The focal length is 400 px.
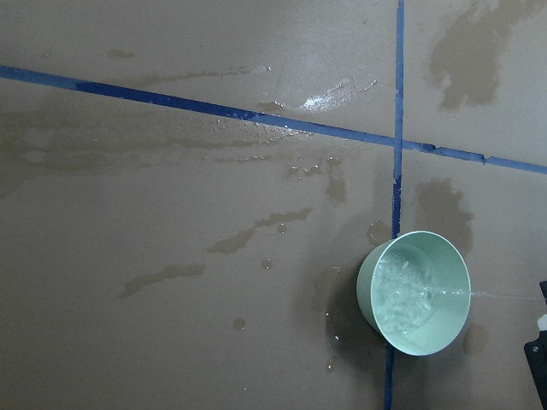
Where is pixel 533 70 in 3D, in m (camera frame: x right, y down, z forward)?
(0.347, -0.183, 0.529)

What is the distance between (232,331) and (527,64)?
50.9 centimetres

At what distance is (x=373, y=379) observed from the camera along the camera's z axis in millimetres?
410

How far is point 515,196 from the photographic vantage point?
1.638 feet

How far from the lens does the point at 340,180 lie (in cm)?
41.4

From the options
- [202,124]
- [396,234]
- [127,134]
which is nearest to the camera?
[127,134]

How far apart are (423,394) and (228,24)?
0.434 meters

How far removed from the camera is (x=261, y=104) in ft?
1.278

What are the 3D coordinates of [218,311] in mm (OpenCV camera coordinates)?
(-50, 94, 361)

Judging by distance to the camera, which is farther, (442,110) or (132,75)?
(442,110)

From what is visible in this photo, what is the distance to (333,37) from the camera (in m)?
0.424

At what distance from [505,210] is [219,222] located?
359 millimetres

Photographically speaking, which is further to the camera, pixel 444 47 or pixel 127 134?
pixel 444 47

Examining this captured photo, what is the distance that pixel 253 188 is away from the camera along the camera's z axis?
381 mm

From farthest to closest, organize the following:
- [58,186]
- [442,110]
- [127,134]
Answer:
[442,110]
[127,134]
[58,186]

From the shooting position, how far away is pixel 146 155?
1.144ft

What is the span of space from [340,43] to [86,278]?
34.0 centimetres

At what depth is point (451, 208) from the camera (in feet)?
1.517

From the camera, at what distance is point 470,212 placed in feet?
1.547

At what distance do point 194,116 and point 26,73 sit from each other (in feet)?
0.452

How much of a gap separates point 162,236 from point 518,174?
0.441 meters

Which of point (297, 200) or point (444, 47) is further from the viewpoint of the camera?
point (444, 47)

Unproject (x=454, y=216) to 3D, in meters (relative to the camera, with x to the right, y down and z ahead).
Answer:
(0.210, 0.011, 0.463)
